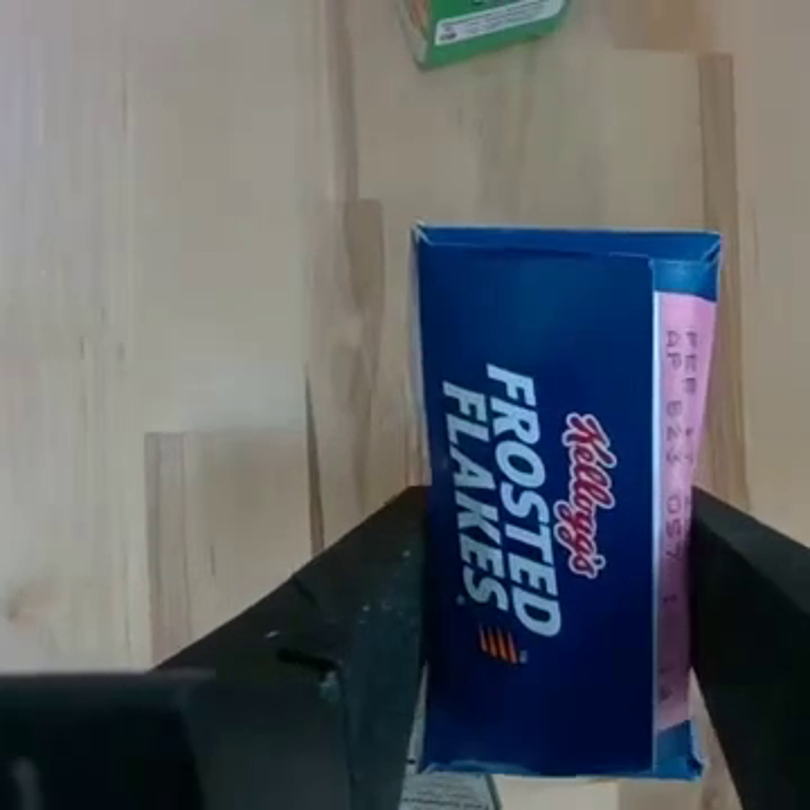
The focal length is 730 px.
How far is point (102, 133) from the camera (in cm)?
19.6
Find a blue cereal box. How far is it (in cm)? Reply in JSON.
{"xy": [565, 313], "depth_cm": 8.7}
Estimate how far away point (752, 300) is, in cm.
22.7
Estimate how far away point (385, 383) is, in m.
0.209
